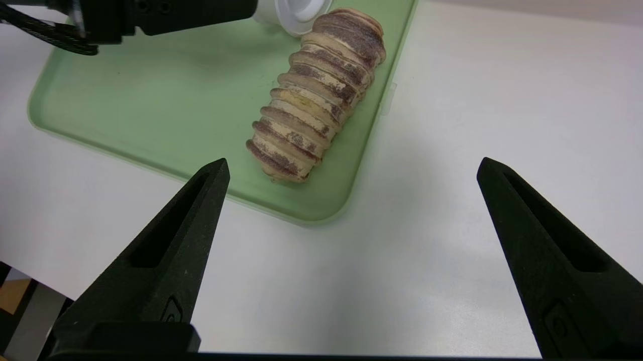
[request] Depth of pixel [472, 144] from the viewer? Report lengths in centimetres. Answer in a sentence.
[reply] The z-distance from the camera to pixel [472, 144] is 25.9 cm.
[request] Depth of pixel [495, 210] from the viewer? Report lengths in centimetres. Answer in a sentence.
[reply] The z-distance from the camera to pixel [495, 210] is 10.2 cm.
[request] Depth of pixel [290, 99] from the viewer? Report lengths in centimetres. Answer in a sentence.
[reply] The z-distance from the camera to pixel [290, 99] is 25.6 cm.
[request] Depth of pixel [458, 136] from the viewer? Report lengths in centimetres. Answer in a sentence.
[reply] The z-distance from the camera to pixel [458, 136] is 26.2 cm.
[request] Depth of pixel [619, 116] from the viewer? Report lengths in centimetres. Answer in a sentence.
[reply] The z-distance from the camera to pixel [619, 116] is 24.0 cm.
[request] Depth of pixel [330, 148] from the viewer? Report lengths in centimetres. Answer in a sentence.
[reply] The z-distance from the camera to pixel [330, 148] is 28.1 cm.
